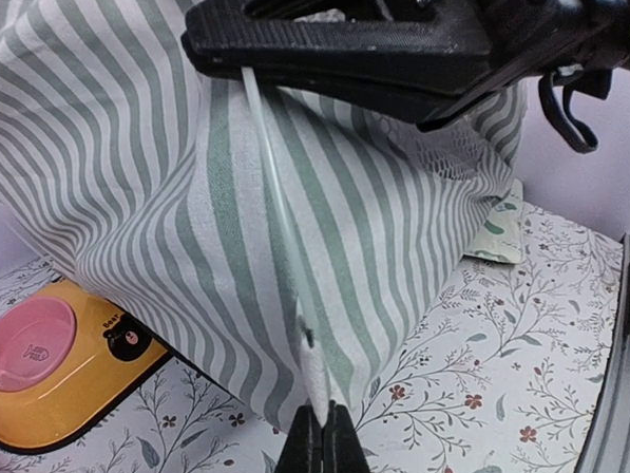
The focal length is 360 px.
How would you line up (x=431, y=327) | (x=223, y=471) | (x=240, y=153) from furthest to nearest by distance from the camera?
(x=431, y=327), (x=223, y=471), (x=240, y=153)

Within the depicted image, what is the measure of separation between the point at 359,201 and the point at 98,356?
0.989ft

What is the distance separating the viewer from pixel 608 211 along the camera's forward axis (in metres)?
0.549

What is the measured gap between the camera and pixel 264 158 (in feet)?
0.290

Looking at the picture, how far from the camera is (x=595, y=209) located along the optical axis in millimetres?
568

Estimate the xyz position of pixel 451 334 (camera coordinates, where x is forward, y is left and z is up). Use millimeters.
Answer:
(360, -147, -106)

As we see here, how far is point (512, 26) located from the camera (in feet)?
0.230

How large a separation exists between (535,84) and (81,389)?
814 millimetres

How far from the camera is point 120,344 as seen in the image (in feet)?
0.991

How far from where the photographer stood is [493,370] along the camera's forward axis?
0.315 m

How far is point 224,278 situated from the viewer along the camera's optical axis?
0.330 ft

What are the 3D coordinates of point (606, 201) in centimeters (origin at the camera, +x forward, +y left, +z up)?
(54.6, -57.3, 7.1)

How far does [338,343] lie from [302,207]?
4.0 cm

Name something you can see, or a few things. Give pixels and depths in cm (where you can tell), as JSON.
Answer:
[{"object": "thin white pole", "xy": [287, 232], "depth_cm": 8.9}, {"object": "floral table cover", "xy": [462, 411], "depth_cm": 28.0}, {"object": "pet tent", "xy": [177, 190]}, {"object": "orange double bowl", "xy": [82, 407], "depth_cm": 26.1}]

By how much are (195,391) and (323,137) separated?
0.938 feet

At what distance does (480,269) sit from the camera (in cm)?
45.2

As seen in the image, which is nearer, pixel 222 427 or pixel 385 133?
pixel 385 133

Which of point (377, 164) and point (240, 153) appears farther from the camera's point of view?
point (377, 164)
